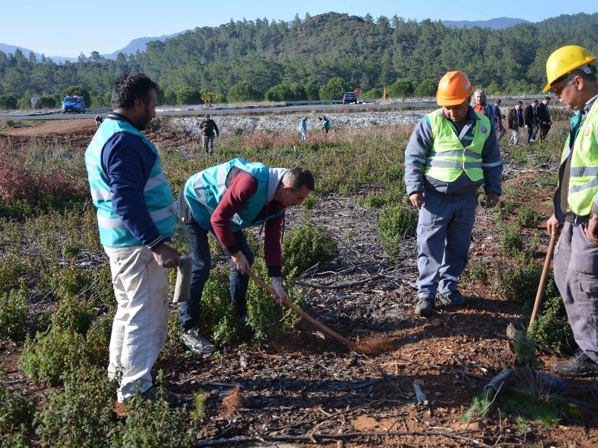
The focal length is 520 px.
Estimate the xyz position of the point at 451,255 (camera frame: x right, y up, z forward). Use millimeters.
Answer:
(1336, -278, 4628)

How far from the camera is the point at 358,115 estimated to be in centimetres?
2813

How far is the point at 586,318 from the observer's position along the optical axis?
3539 mm

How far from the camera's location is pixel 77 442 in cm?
256

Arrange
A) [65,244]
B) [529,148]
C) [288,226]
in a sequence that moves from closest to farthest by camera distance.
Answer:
[65,244], [288,226], [529,148]

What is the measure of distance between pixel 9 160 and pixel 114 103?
9713mm

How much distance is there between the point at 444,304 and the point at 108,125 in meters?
3.24

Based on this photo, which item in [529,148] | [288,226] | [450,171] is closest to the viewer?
[450,171]

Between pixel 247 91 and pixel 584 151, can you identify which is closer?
pixel 584 151

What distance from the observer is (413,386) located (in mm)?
3513

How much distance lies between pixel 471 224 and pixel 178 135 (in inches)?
902

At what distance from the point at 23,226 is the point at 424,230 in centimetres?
647

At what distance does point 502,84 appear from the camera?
6925 cm

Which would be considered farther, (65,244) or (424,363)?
(65,244)

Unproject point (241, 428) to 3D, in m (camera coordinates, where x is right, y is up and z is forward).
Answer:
(-0.34, -1.22, 3.11)

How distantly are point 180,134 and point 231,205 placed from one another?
23525 millimetres

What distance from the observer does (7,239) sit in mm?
7027

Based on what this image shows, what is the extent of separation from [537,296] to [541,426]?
3.76 ft

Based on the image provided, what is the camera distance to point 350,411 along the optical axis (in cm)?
327

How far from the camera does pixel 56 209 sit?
898cm

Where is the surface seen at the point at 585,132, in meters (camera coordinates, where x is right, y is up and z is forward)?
(1.81, 0.58, 3.34)

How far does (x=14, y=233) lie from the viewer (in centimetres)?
691
